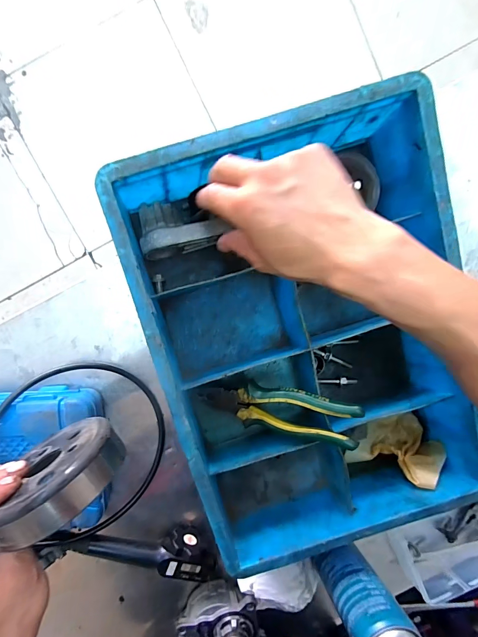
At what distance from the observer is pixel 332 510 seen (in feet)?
1.293

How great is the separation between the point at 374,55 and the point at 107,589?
1.635 m

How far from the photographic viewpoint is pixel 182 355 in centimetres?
41.6

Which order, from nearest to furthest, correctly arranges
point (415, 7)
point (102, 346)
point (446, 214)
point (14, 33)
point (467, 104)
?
point (446, 214), point (102, 346), point (467, 104), point (14, 33), point (415, 7)

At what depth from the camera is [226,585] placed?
0.417 meters

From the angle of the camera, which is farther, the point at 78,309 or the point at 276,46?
the point at 276,46

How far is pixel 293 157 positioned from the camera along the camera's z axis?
26.7 cm

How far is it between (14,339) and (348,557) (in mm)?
477

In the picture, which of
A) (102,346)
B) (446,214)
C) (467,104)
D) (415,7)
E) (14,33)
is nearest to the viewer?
(446,214)

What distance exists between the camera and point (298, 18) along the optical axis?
130.5cm

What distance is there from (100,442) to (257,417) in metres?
0.191

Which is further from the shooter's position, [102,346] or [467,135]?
[467,135]

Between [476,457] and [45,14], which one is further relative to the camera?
[45,14]

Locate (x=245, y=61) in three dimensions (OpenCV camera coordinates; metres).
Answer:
(0.006, -0.801, 1.262)

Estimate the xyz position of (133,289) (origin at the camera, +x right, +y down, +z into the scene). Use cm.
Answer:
(-9.8, -2.2, 31.5)

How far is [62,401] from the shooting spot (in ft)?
1.117

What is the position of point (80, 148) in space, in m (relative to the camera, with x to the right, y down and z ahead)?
(-0.535, -0.542, 1.198)

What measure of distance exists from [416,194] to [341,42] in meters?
1.208

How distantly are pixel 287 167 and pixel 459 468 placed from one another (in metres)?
0.398

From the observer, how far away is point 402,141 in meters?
0.390

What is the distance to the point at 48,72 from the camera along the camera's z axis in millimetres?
1174

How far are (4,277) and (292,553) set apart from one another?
1238mm

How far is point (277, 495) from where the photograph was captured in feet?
1.418
